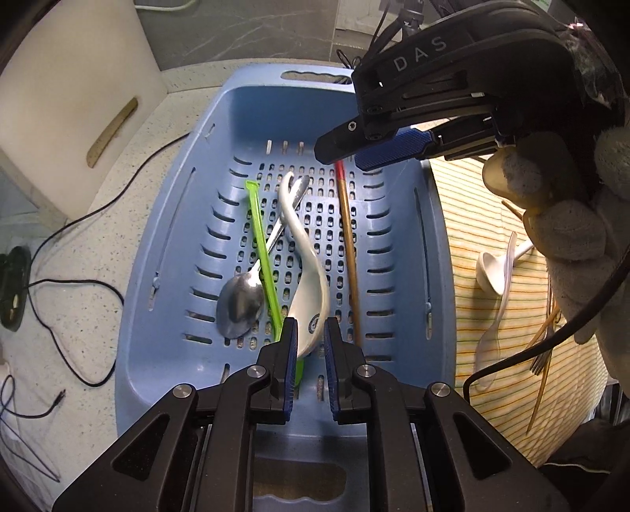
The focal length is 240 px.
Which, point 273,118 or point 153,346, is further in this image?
point 273,118

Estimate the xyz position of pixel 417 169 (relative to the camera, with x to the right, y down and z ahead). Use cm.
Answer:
(7.8, -6.7, 15.6)

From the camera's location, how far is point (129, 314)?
0.101 meters

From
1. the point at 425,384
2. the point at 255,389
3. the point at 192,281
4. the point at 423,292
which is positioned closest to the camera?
the point at 255,389

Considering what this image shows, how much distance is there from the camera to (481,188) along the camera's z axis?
8.80 inches

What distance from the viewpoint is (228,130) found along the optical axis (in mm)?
202

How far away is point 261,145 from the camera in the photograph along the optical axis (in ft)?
0.781

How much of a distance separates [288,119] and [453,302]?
21.9 cm

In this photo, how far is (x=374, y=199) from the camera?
223mm

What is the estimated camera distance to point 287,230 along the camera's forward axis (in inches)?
8.12

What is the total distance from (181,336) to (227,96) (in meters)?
0.211

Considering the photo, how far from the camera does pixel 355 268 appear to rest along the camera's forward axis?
0.196 m

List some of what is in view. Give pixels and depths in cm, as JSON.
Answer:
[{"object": "striped cloth", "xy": [471, 221], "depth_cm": 20.2}, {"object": "blue basket", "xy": [189, 221], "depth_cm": 15.8}]

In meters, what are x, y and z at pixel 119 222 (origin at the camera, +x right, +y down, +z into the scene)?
(-0.211, -0.044, 0.202)

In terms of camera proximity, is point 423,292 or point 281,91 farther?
point 281,91

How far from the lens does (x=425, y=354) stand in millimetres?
122

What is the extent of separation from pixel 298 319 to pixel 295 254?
55 mm

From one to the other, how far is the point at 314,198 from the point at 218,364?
0.544ft
